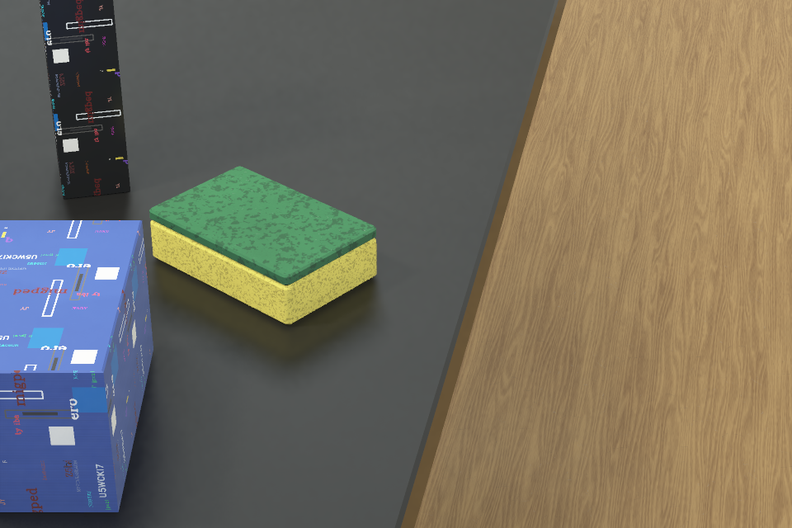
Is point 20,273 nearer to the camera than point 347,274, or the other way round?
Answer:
point 20,273
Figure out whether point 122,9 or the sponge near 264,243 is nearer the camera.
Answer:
sponge near 264,243
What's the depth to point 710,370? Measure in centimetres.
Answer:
195.7
